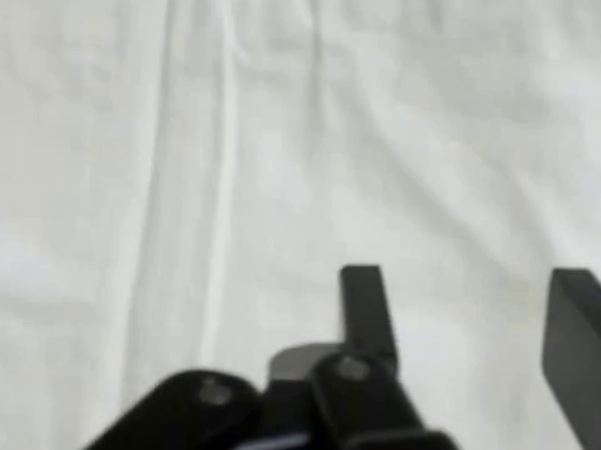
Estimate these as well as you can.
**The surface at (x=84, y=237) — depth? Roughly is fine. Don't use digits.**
Twenty-five centimetres.

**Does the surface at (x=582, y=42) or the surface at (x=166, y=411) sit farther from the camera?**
The surface at (x=582, y=42).

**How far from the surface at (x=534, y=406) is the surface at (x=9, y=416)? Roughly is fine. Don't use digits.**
Fourteen centimetres.

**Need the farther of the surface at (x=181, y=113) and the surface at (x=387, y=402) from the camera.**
The surface at (x=181, y=113).

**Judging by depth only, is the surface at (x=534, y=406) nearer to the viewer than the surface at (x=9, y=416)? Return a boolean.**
True

